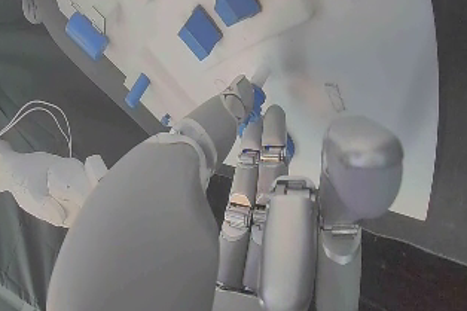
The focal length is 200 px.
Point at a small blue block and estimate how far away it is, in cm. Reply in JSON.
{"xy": [200, 30], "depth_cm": 11.0}
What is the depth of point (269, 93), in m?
0.141
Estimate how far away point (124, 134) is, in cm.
108.9
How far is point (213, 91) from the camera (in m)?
0.191
